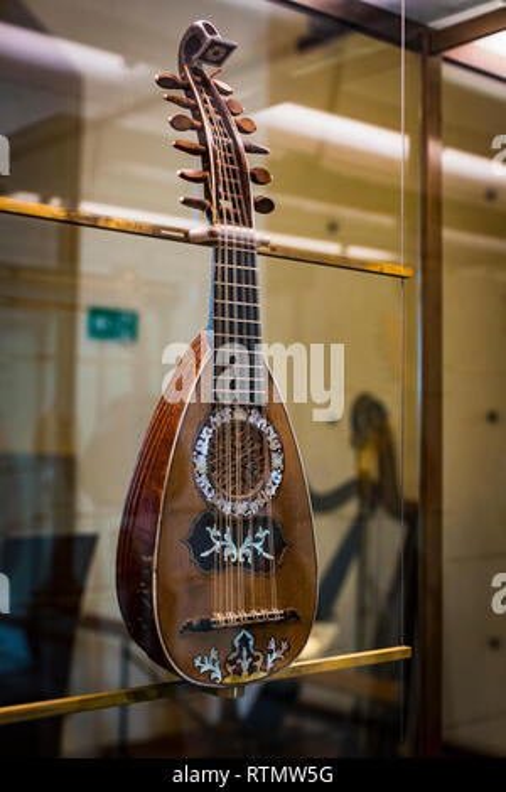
> What is the distance between the camera and the lute? Measure in metres. Return JSON.
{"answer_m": 1.30}
> Range to the soundhole rosette? Measure in metres. Return JSON.
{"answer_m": 1.32}
> Please report the distance between the lens and the spot at column 176, row 307. Measure in metres. Return JSON.
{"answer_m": 1.51}
> Checking: how far is the fretboard from my camera right now? Measure in metres. Return JSON.
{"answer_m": 1.32}
> Measured from the camera, is the spot at column 262, row 599 farther than the spot at column 221, row 2? Return JSON.
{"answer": false}
> Is the separation between the spot at column 127, row 122 and the camera under 3 meters? Return JSON.
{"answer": true}
